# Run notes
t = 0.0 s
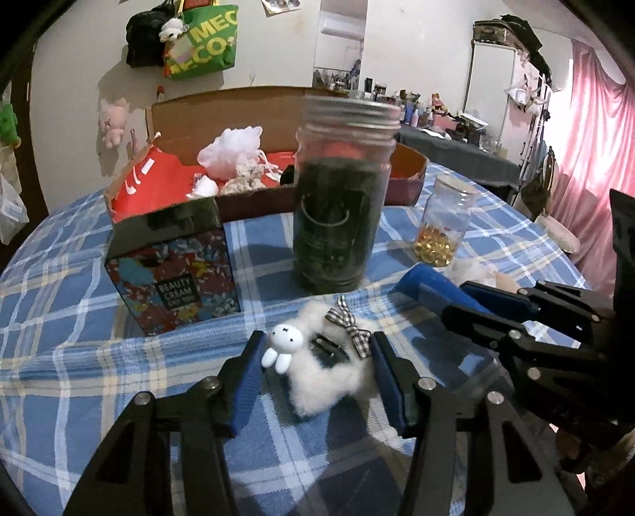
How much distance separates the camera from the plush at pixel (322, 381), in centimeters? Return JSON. {"value_cm": 10.0}
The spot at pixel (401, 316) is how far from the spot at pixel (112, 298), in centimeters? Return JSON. {"value_cm": 22.3}
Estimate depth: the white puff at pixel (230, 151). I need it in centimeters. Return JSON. {"value_cm": 27.3}
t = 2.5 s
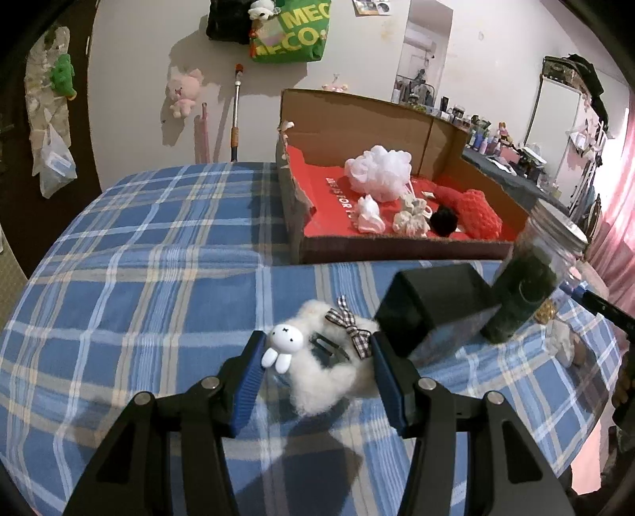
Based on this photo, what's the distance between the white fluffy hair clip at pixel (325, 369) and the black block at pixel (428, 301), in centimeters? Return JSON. {"value_cm": 6.1}
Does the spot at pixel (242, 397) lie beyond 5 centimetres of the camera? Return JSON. {"value": true}
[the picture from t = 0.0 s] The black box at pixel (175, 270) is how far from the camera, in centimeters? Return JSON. {"value_cm": 11.0}
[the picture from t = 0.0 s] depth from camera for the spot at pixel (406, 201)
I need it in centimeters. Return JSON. {"value_cm": 29.0}
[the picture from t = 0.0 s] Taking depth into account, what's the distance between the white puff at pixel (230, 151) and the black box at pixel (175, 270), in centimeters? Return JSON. {"value_cm": 23.1}
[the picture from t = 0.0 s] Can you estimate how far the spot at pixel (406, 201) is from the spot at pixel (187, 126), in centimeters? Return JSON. {"value_cm": 38.1}
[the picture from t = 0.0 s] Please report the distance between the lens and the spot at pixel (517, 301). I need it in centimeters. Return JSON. {"value_cm": 11.4}
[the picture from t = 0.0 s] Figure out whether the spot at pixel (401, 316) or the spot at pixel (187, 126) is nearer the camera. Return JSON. {"value": "spot at pixel (401, 316)"}
